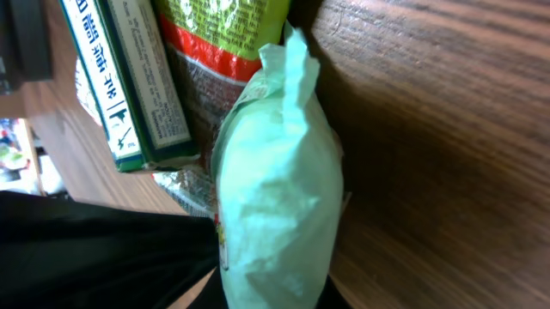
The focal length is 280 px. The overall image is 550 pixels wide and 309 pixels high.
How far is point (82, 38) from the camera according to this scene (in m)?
0.104

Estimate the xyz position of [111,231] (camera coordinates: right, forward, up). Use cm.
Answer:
(-5.8, 9.9, -2.8)

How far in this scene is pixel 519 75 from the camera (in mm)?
61

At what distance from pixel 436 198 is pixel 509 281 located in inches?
1.01

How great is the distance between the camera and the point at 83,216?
0.311 feet

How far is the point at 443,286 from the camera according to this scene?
0.270 ft

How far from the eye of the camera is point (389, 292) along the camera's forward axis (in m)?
0.072

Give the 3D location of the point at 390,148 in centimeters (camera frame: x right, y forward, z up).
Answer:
(3.6, 8.4, 0.1)

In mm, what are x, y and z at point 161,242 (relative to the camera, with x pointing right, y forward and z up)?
(-40, 101, -32)

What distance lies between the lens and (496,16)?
0.061 meters

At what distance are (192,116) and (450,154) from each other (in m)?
0.088

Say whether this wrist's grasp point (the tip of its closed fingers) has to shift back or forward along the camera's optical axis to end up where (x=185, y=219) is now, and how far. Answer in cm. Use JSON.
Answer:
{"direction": "forward", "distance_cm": 1.8}

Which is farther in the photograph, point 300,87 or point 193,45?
point 193,45

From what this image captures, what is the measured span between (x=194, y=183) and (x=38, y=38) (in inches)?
13.76

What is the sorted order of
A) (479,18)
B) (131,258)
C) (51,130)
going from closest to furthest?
(479,18), (131,258), (51,130)

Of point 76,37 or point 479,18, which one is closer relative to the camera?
point 479,18

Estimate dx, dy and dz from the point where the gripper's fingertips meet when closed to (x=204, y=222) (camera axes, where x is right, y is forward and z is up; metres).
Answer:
(-0.028, 0.023, 0.006)

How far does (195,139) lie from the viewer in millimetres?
112

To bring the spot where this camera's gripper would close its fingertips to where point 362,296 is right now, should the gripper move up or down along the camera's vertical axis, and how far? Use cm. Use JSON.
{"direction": "down", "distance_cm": 1.9}

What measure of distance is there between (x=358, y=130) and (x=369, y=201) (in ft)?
0.078

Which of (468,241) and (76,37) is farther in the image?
(76,37)

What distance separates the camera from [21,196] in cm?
9.3

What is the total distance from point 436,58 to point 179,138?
8.7 cm

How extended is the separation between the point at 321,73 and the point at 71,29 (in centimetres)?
9.8

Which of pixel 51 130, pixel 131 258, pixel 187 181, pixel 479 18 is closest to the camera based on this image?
pixel 479 18

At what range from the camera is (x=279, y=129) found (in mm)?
69

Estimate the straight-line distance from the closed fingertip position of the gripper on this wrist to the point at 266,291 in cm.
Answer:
2.7
